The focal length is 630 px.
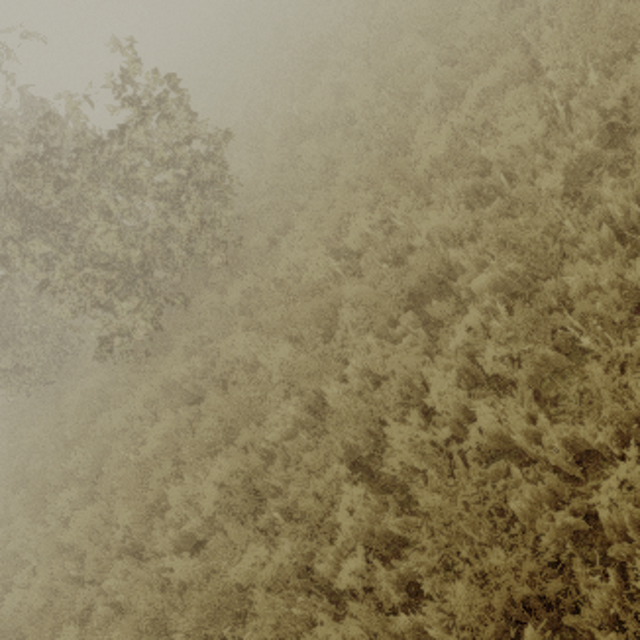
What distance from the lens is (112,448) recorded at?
9.13 meters

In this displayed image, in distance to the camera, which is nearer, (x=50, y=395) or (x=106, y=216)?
(x=106, y=216)

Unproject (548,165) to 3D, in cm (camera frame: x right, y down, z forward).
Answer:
(225, -146, 643)

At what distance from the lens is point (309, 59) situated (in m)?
14.9

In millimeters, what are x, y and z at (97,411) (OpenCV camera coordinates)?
(-4011, 1705, 11253)

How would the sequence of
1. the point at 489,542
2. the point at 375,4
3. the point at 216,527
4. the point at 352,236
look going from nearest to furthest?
the point at 489,542 < the point at 216,527 < the point at 352,236 < the point at 375,4

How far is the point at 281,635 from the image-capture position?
4.63m

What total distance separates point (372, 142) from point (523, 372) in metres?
5.88

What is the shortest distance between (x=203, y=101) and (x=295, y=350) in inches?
702

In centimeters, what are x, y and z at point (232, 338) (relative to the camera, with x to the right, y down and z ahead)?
(-123, 32, 890)

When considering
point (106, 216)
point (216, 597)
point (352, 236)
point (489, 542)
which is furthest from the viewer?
point (106, 216)

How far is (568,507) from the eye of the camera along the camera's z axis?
13.0ft

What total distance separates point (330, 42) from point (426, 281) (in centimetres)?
922

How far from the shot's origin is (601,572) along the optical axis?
141 inches

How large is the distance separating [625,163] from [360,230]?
2.99m

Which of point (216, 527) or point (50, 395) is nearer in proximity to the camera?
point (216, 527)

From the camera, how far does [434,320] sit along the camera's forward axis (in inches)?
257

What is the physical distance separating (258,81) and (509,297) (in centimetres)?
1362

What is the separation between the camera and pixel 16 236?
32.1 feet

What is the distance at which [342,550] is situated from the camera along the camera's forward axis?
499 cm

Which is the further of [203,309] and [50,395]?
[50,395]

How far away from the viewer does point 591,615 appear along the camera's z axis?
10.8ft
